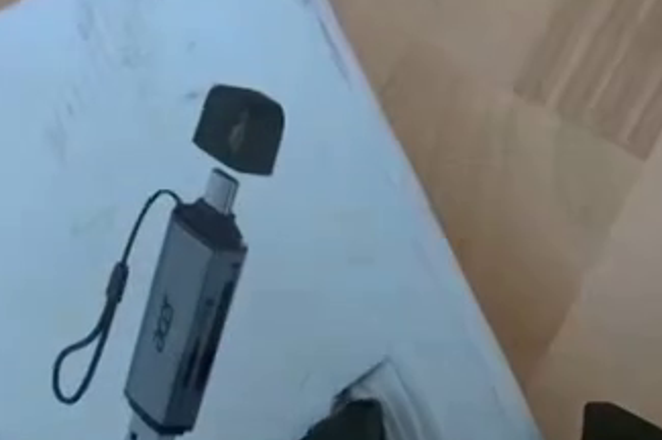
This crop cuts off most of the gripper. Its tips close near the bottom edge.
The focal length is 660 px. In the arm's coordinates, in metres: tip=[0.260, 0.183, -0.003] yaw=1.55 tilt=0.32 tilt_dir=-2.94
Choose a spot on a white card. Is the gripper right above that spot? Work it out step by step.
White card: at (170, 292)
Going straight down, the gripper lands at: (476, 423)
Offset right in the picture ≈ -0.052 m
Offset up in the picture ≈ 0.022 m
Picture right, in the arm's axes = (cos(yaw), sin(yaw)) = (cos(1.55), sin(1.55)) = (0.021, 1.000)
Picture up, in the arm's axes = (-sin(yaw), cos(yaw)) = (-1.000, 0.021)
Move = offset right × picture right + offset up × picture up = -0.052 × (0.021, 1.000) + 0.022 × (-1.000, 0.021) = (-0.023, -0.052) m
Goal = tip + move = (0.260, 0.183) + (-0.023, -0.052) = (0.237, 0.131) m
Length of the move = √((-0.023)² + (-0.052)²) = 0.057 m
Lined up (within 0.02 m)? 0.057 ≥ 0.02, so no
